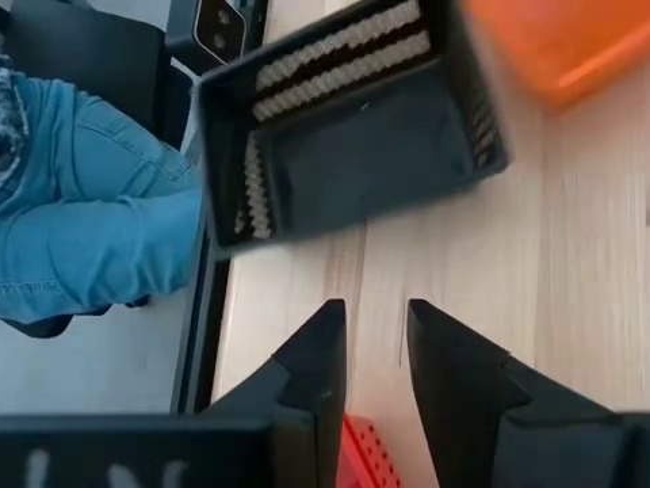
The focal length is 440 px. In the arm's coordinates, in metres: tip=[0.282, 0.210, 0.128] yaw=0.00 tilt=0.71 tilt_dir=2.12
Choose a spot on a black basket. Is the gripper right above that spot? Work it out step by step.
Black basket: at (350, 129)
Where the gripper would land: (465, 334)
Offset right in the image ≈ -0.062 m
Offset up in the image ≈ 0.127 m
Image right, in the arm's axes = (cos(yaw), sin(yaw)) = (cos(0.00), sin(0.00)) = (1.000, 0.000)
Image up, in the arm's axes = (-sin(yaw), cos(yaw)) = (0.000, 1.000)
Move = offset right × image right + offset up × image up = -0.062 × (1.000, 0.000) + 0.127 × (0.000, 1.000) = (-0.062, 0.127) m
New position = tip + move = (0.282, 0.210) + (-0.062, 0.127) = (0.220, 0.337) m
Length of the move = √((-0.062)² + 0.127²) = 0.141 m
Lined up (within 0.02 m)? 0.141 ≥ 0.02, so no
